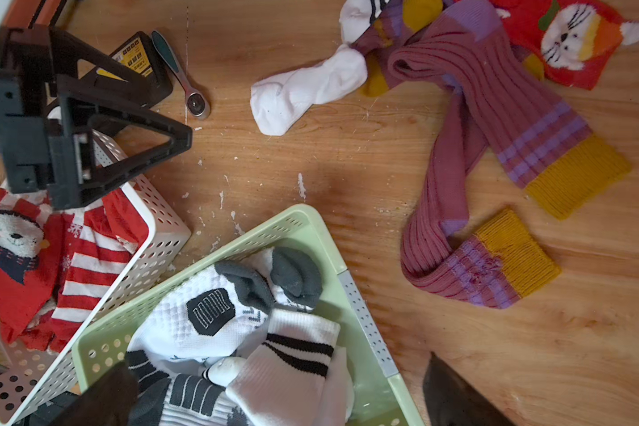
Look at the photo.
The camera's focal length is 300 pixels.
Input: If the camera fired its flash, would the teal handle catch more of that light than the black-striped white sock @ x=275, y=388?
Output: no
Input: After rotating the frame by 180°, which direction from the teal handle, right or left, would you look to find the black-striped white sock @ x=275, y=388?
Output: left
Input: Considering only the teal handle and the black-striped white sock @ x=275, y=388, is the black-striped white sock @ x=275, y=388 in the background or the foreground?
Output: the foreground
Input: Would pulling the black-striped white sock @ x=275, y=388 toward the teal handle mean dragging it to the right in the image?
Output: no
